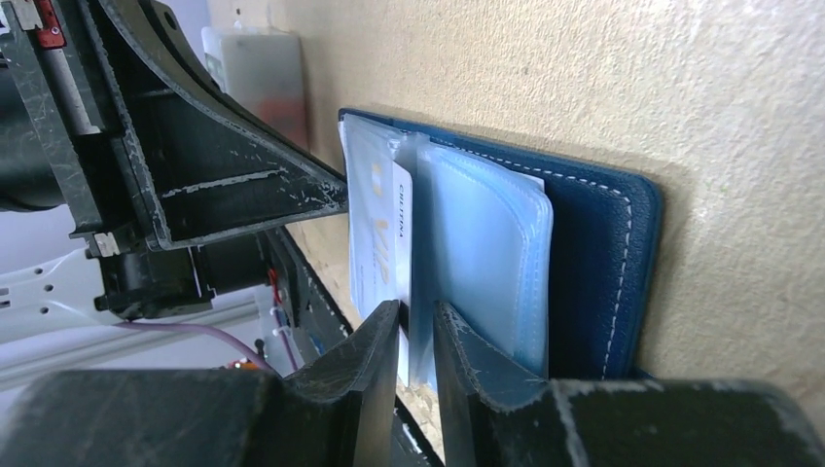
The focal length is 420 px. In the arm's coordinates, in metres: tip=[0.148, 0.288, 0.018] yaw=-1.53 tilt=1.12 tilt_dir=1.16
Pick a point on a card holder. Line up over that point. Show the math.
Card holder: pixel (605, 199)
Going straight down, the gripper lands at: (415, 314)
Gap right in the picture ≈ 0.060 m
Gap up in the picture ≈ 0.059 m
Picture right, in the arm's axes = (cos(yaw), sin(yaw)) = (cos(-1.53), sin(-1.53)) = (0.041, -0.999)
Picture up, in the arm's axes = (-sin(yaw), cos(yaw)) = (0.999, 0.041)
Move = gap right * picture right + gap up * picture up = 0.060 * (0.041, -0.999) + 0.059 * (0.999, 0.041) = (0.061, -0.058) m
Goal = tip + move = (0.148, 0.288) + (0.061, -0.058) = (0.209, 0.230) m
Distance to move = sqrt(0.061^2 + (-0.058)^2) = 0.084 m
Lined up before the move (within 0.02 m)? 0.084 >= 0.02, so no
